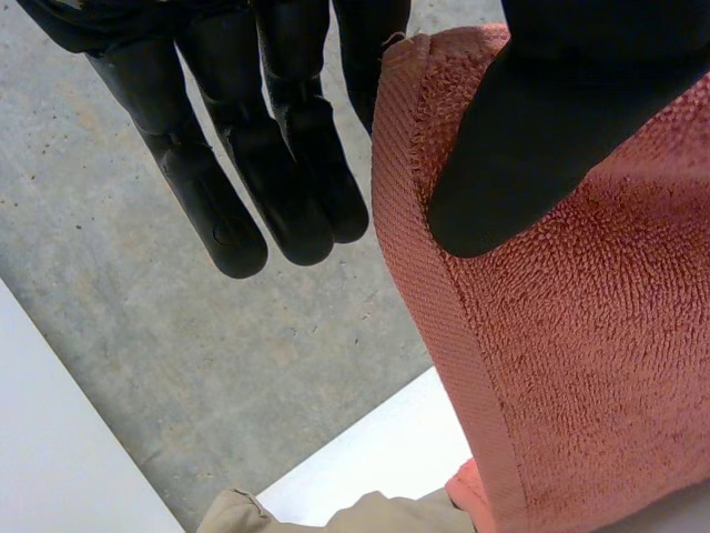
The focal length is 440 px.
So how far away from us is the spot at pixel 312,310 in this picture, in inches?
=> 25.9
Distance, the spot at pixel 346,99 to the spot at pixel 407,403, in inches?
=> 18.1
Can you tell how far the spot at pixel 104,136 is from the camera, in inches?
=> 24.7
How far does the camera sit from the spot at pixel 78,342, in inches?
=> 24.4
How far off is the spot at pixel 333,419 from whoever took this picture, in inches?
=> 25.9
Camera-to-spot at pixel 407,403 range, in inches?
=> 23.4
